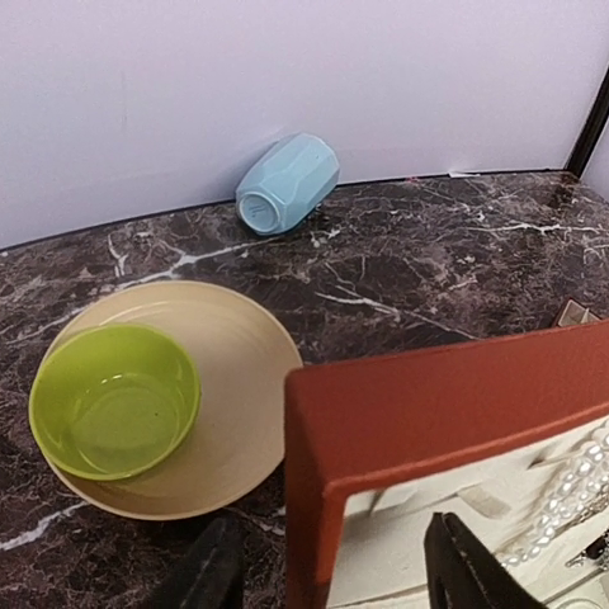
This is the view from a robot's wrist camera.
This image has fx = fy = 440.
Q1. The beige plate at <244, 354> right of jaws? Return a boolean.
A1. False

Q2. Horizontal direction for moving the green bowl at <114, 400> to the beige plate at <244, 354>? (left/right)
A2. Right

